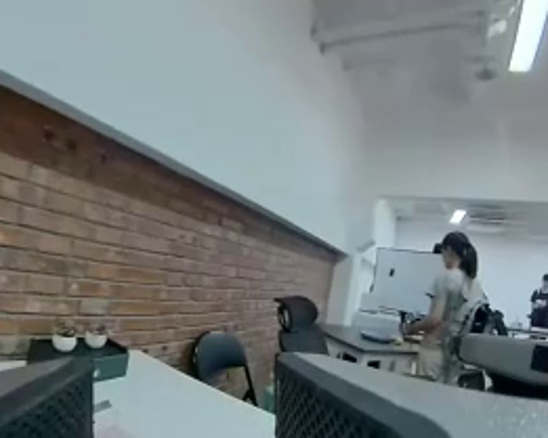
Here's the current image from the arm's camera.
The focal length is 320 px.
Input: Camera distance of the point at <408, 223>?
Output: I'd estimate 5.19 m.
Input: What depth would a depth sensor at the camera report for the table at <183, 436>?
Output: Its depth is about 0.61 m.
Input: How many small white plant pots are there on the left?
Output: There are two small white plant pots.
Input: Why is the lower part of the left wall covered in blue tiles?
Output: It isn't covered in blue tiles; the lower part of that wall is reddish-brown brick.
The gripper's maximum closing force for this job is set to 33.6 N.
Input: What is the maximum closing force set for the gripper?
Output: 33.6 N
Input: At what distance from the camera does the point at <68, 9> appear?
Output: It's roughly 0.57 m from the lens.
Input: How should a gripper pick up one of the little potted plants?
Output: Grip it gently around the pot, keep it upright and avoid squeezing the leaves.
